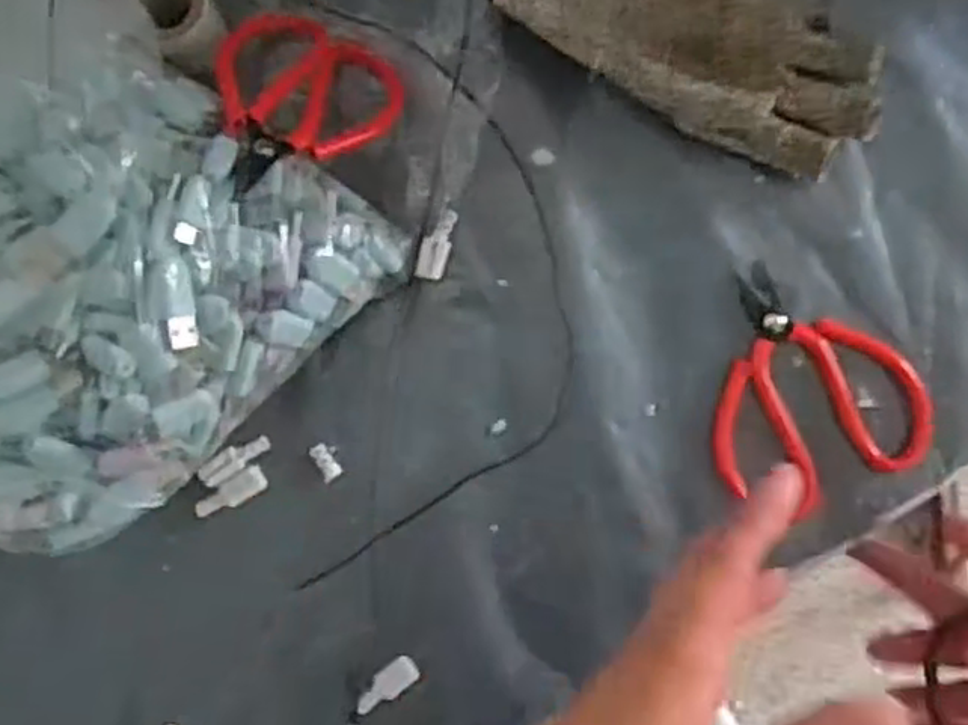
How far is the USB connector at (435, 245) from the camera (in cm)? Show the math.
Edge pixels: (447, 208), (427, 281)
True size ≈ 3.5 cm
Size in pixels = √((447 - 427)² + (281 - 208)²) = 76 px
Focal length ≈ 990 px
Distance from the camera = focal length × true size / size in pixels = 990 × 3.5 / 76 = 45.6 cm
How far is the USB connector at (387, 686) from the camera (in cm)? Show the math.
Edge pixels: (355, 713), (415, 662)
True size ≈ 3.6 cm
Size in pixels = √((415 - 355)² + (713 - 662)²) = 79 px
Distance from the camera = focal length × true size / size in pixels = 990 × 3.6 / 79 = 45.1 cm
